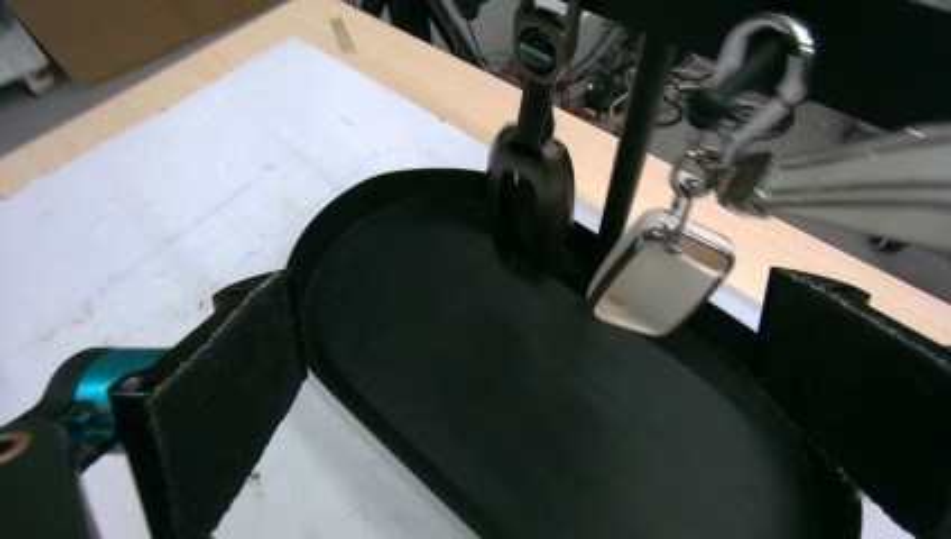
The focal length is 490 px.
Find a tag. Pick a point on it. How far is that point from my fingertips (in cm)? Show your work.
Where the fingertips would meet: at (513, 297), depth: about 11.2 cm
Tag: at (665, 268), depth: about 17.0 cm
Ahead = object depth - fingertip depth = 17.0 - 11.2 = 5.8 cm
Right of the fingertips: about 5.8 cm
Down from the fingertips: about -0.7 cm
Distance = sqrt(ahead^2 + right^2 + down^2) = sqrt(5.8^2 + 5.8^2 + (-0.7)^2) = 8.2 cm
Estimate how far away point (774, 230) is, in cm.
32.4
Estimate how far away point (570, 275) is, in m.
0.287
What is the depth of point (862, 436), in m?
0.071
